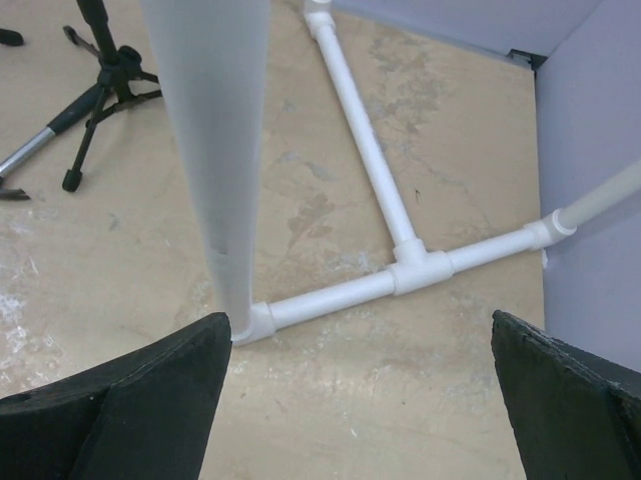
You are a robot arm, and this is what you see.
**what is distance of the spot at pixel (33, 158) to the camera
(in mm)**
It's about 459 millimeters away.

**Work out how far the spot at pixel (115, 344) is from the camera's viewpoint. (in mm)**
I'd say 407 millimeters.

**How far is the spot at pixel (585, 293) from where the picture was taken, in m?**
Around 0.456 meters.

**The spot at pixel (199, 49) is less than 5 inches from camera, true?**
yes

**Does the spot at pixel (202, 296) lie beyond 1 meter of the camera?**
no

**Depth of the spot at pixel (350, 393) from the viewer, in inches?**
The spot at pixel (350, 393) sits about 16.5 inches away.

